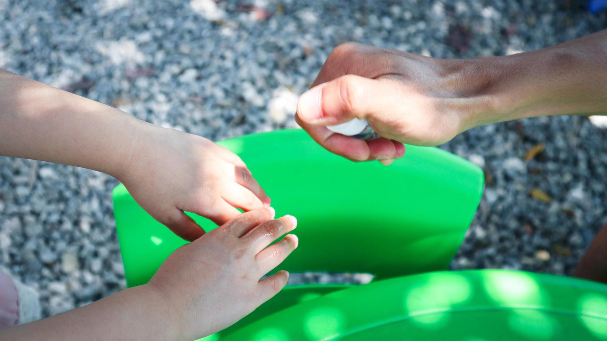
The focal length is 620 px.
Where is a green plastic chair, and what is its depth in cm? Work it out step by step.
Pixel: (331, 214)
Edges: (119, 232), (480, 196)
Apparent size = √((480 - 119)² + (232 - 196)²) = 363 px
Actual size ≈ 28.4 cm
Distance from the camera = focal length × actual size / apparent size = 620 × 28.4 / 363 = 48.5 cm
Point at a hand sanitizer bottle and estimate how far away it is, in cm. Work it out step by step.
Pixel: (355, 129)
Edges: (326, 126), (379, 135)
Apparent size = √((379 - 326)² + (135 - 126)²) = 54 px
Actual size ≈ 4.3 cm
Distance from the camera = focal length × actual size / apparent size = 620 × 4.3 / 54 = 49.4 cm
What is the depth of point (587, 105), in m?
0.529
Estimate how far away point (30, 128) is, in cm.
46.6
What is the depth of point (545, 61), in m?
0.506
